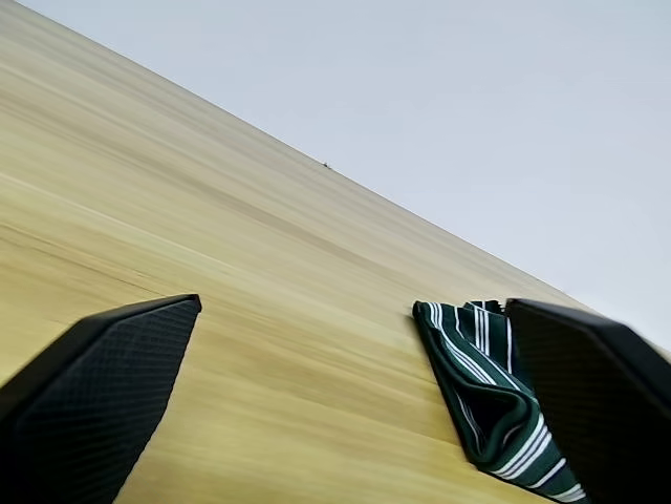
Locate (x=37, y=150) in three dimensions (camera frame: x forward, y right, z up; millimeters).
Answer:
(208, -202, 80)

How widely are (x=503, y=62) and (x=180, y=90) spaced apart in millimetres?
619

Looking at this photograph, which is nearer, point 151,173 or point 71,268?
point 71,268

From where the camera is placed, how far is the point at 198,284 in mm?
183

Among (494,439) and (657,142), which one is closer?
(494,439)

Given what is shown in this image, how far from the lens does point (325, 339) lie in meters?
0.199

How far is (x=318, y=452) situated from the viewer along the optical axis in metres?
0.131

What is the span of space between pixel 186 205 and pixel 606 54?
2.729 feet

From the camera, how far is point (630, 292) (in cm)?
87.7

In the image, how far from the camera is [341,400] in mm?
162

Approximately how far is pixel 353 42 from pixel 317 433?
678 millimetres

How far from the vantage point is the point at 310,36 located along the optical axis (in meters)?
0.584

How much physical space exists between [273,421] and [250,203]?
24.5cm

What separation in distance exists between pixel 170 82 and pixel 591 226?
99.6 centimetres

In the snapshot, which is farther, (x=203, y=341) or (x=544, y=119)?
(x=544, y=119)

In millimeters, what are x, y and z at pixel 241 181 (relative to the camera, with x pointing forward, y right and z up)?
(364, -115, 104)

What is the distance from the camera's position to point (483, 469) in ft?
0.560

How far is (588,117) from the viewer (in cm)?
67.4

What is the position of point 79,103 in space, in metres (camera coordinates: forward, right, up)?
(0.310, -0.259, 0.166)

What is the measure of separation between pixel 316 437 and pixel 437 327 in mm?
157

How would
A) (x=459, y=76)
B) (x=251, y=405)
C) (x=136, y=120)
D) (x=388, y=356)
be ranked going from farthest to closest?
(x=459, y=76), (x=136, y=120), (x=388, y=356), (x=251, y=405)

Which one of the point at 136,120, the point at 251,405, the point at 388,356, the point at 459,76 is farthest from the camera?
the point at 459,76

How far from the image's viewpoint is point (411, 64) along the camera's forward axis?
619mm
